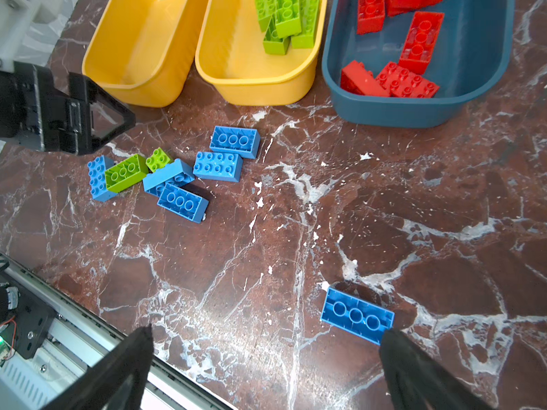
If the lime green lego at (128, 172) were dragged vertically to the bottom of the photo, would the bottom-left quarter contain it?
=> Yes
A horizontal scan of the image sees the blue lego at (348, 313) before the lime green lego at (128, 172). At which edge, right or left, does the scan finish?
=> Left
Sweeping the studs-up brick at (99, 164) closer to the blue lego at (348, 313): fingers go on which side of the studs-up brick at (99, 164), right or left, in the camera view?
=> Left
